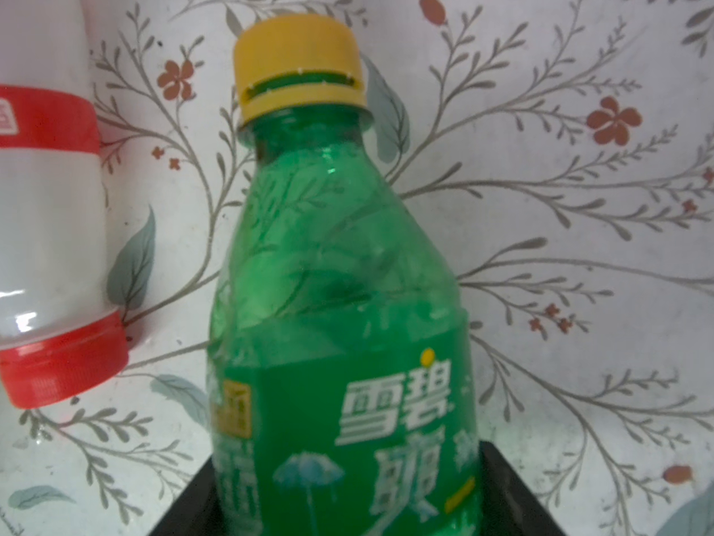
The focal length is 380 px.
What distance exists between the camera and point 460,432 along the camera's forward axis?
7.1 cm

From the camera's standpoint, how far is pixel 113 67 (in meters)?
0.124

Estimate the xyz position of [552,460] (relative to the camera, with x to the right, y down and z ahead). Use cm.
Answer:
(6.2, 5.6, 12.3)

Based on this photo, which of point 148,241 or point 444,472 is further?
point 148,241

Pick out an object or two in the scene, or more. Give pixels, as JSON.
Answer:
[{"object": "green bottle", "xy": [335, 268]}]

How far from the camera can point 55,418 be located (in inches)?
5.32

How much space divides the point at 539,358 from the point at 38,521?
178mm

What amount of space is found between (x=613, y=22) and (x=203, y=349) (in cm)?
16.1

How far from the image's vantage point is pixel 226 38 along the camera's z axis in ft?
0.395

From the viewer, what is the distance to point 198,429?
13.2cm

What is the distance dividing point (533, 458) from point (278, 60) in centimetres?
12.9

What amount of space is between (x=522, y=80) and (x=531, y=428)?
0.333 ft

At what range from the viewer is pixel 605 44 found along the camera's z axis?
0.111 metres

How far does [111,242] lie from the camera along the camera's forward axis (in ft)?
0.421

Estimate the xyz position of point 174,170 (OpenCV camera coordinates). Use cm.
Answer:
(-6.0, -3.0, 12.5)

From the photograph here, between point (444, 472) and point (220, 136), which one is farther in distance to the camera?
point (220, 136)

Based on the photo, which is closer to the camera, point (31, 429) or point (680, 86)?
point (680, 86)

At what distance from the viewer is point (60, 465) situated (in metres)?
0.136
